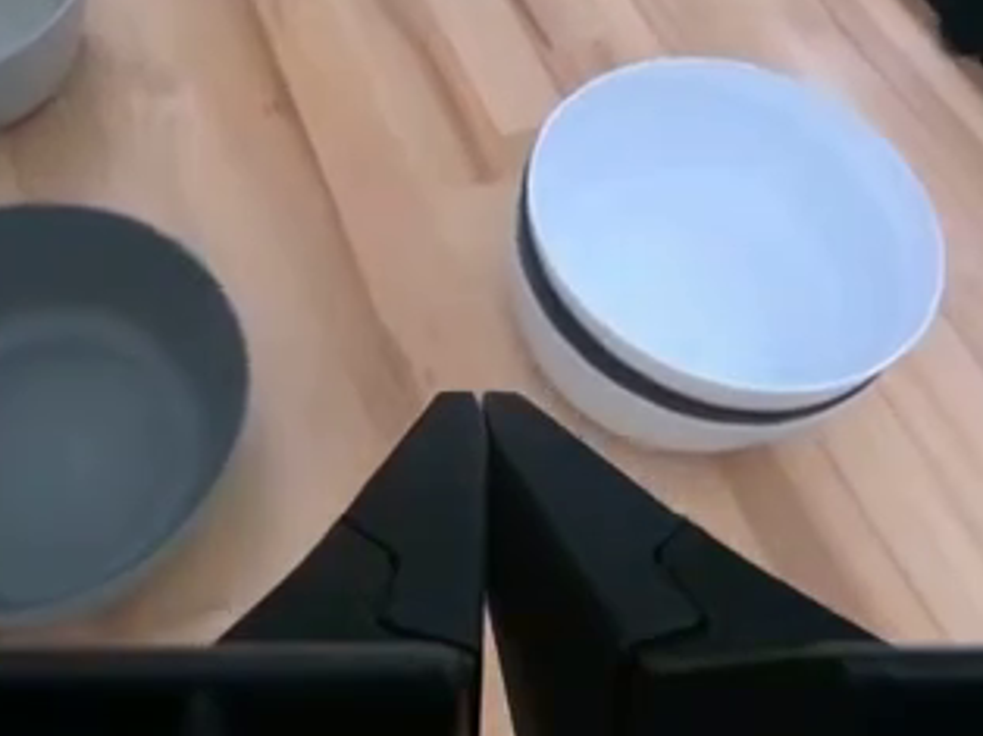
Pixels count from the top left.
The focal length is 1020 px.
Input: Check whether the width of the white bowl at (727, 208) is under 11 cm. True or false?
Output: False
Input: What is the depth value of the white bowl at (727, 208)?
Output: 46.1 cm
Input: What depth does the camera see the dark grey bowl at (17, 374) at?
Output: 41.3 cm
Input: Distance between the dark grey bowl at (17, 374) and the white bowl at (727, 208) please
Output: 31.5 cm
